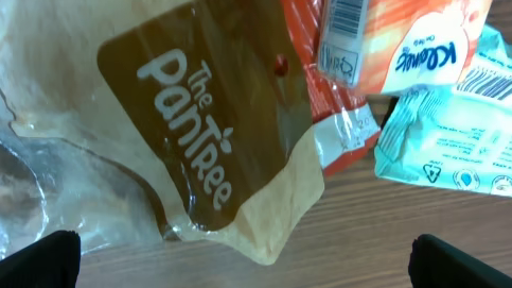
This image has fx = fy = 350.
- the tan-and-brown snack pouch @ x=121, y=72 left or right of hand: left
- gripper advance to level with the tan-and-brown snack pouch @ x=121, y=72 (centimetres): 2.1
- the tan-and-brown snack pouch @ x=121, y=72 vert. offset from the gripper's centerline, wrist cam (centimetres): up: 4.4
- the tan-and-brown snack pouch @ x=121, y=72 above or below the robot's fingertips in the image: above
